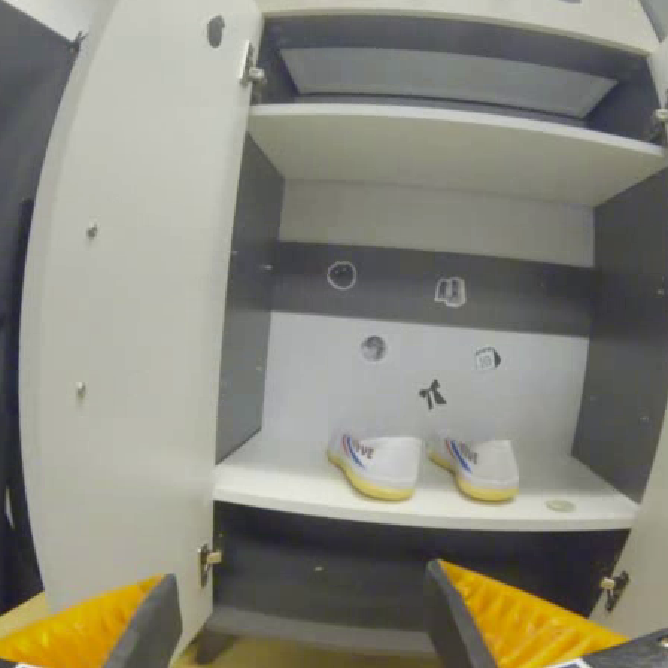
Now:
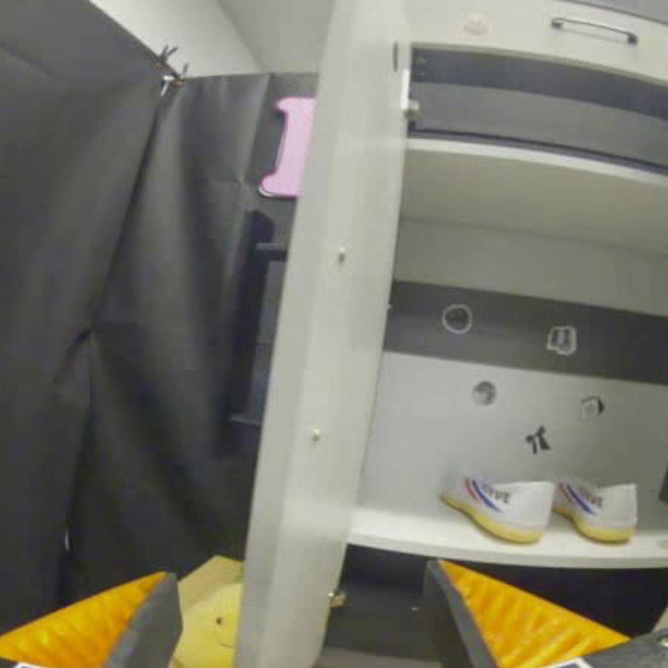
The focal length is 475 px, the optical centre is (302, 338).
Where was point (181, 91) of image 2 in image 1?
hidden
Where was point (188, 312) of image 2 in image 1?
hidden
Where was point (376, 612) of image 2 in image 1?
[275, 572]
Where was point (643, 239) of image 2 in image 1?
[533, 188]
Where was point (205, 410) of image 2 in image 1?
hidden
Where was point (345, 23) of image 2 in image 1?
[108, 16]
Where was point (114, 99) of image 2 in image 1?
[27, 88]
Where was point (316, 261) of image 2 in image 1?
[54, 240]
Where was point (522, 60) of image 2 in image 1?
[379, 15]
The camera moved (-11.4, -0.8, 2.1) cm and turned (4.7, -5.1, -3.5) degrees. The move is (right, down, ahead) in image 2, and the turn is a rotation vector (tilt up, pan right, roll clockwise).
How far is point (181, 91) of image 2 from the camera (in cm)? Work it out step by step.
In image 1: hidden, so can't triangulate
Estimated depth: about 124.2 cm
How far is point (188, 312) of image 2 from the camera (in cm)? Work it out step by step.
In image 1: hidden, so can't triangulate
Estimated depth: about 110.2 cm
